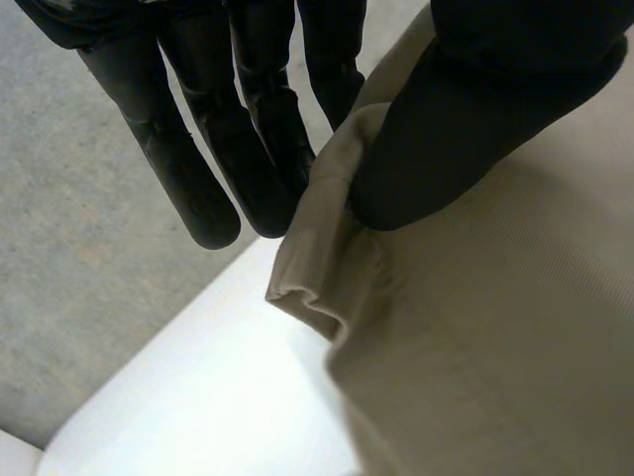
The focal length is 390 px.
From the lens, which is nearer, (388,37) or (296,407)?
(296,407)

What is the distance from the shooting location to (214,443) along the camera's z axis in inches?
14.35

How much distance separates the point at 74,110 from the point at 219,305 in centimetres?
31.3

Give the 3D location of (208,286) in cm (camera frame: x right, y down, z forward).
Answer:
(-16.9, 6.9, 60.1)

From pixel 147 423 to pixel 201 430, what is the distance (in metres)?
0.10

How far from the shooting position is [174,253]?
0.58 m

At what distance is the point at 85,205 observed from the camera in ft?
1.71

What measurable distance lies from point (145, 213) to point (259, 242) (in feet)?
0.55

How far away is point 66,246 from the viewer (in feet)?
1.72

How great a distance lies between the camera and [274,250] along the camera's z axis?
21.79 inches

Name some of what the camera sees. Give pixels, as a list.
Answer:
- cloth [495, 347]

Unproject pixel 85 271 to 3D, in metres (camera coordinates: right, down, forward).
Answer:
(-0.324, 0.042, 0.539)

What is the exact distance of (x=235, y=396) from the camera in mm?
394

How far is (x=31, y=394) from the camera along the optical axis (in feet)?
1.80

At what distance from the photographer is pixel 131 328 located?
57.9 cm

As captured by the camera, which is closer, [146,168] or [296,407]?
[296,407]

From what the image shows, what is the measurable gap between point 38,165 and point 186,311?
0.28 meters
